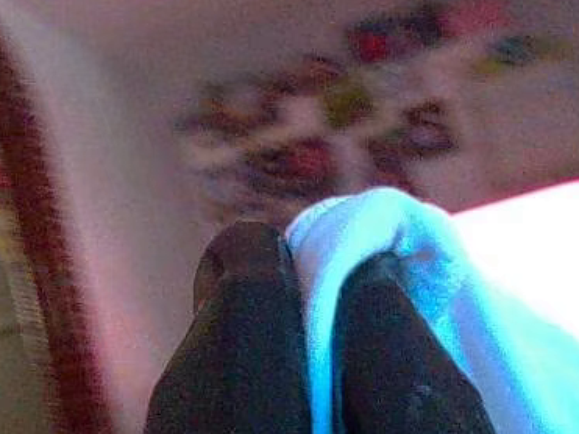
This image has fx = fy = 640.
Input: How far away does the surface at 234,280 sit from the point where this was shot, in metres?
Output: 0.071m.
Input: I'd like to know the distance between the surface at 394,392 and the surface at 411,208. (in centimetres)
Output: 3.6cm.
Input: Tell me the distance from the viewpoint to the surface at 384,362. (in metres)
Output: 0.065m.
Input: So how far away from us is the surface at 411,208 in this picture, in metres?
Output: 0.092m.
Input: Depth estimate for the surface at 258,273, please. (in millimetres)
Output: 72mm.
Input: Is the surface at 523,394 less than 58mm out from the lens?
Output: No.
